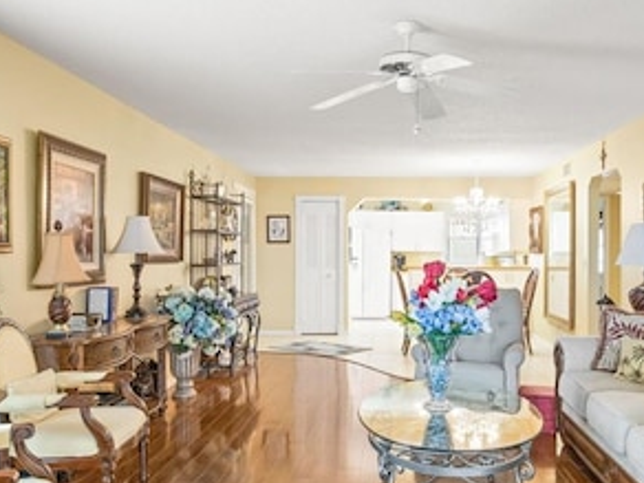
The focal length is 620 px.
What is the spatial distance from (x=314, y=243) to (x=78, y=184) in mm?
5317

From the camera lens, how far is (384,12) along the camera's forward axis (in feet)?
10.2

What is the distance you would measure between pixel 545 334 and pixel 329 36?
21.7 ft

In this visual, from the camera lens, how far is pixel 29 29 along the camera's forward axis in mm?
3654

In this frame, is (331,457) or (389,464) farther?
(331,457)

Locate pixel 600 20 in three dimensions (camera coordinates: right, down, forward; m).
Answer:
(1.47, -1.15, 3.11)

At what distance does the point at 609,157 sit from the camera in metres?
6.00

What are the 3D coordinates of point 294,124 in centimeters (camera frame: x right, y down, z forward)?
(-22, -108, 584)

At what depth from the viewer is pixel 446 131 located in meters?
6.00

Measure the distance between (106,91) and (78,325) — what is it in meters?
1.82

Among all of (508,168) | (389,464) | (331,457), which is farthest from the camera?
(508,168)

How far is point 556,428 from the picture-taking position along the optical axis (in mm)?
4152

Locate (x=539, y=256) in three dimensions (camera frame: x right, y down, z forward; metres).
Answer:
(3.21, 0.23, 8.72)

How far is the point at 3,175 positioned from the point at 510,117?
12.6 feet

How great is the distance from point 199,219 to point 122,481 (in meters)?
3.95

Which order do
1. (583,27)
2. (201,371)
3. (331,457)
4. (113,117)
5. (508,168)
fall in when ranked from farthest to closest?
(508,168) > (201,371) > (113,117) > (331,457) > (583,27)

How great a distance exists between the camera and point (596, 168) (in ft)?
21.3

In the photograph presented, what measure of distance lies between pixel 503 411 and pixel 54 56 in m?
3.42

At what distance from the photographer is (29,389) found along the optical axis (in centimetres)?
310

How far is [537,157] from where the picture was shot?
738 centimetres

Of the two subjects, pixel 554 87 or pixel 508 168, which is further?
pixel 508 168

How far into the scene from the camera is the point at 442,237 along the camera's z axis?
11032 mm

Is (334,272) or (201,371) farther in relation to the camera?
(334,272)
